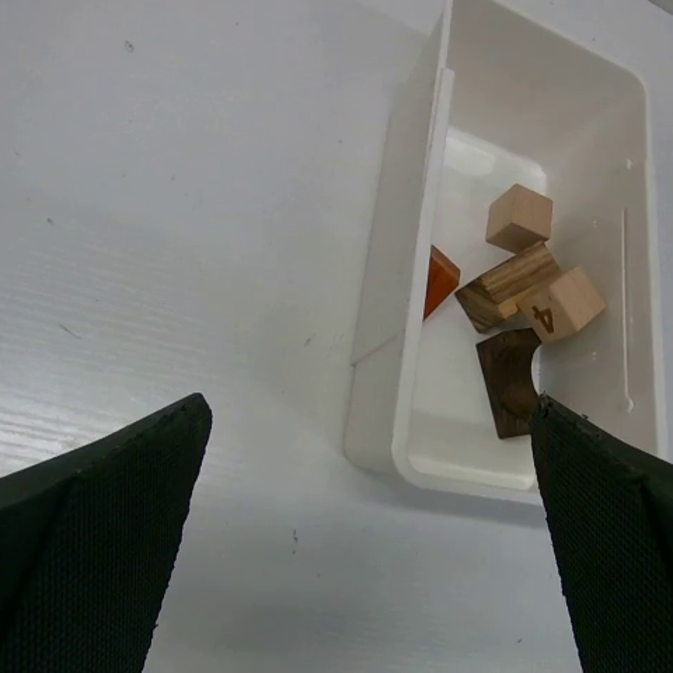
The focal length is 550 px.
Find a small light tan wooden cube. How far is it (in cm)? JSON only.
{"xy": [520, 216], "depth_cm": 34.2}
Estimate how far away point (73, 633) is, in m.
0.088
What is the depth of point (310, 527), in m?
0.279
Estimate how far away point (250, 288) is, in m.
0.299
